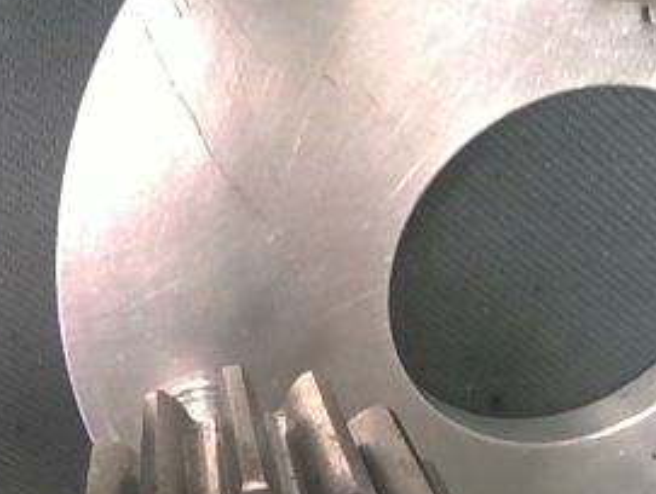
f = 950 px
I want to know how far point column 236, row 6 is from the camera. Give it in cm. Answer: 11.5 centimetres.
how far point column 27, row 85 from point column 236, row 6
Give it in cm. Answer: 2.8 centimetres.
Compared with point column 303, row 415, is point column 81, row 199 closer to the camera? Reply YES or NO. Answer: NO.
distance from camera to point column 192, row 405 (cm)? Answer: 12.8 centimetres.
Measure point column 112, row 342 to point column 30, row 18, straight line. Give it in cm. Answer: 4.2 centimetres.
